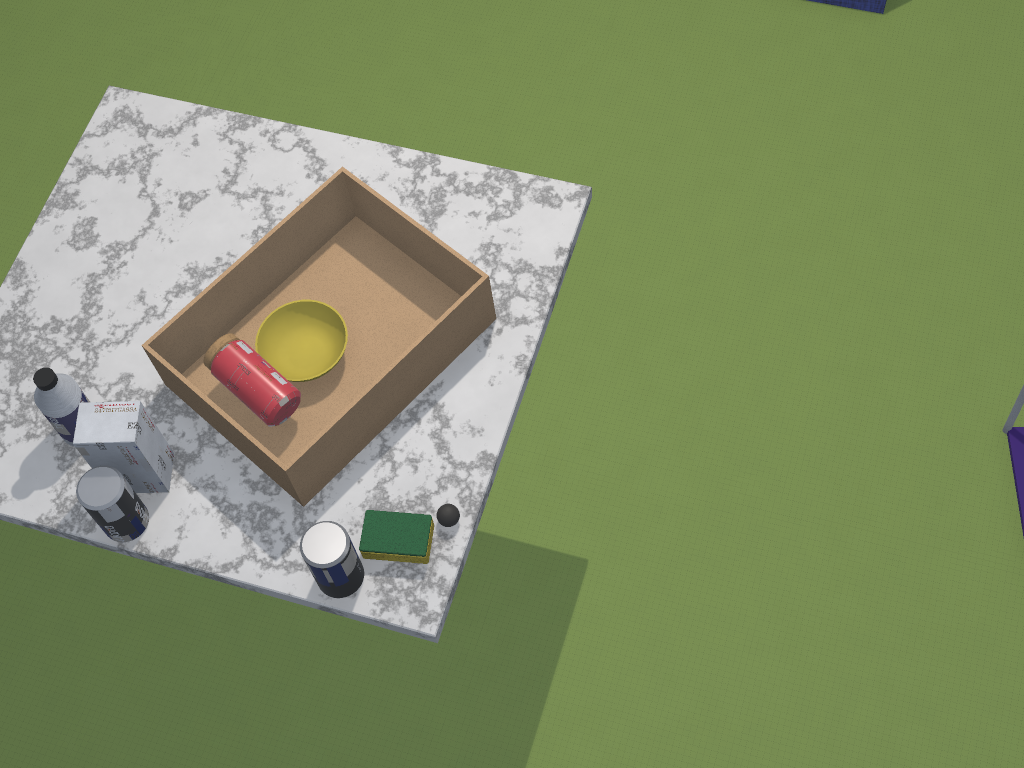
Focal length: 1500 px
Straight-line distance, the can @ (332,559) to the bowl @ (302,339): 0.4 meters.
The scene depth at the bowl @ (302,339) is 2.2 meters.
The z-distance from the camera to the sponge @ (396,536) is 2.0 meters.
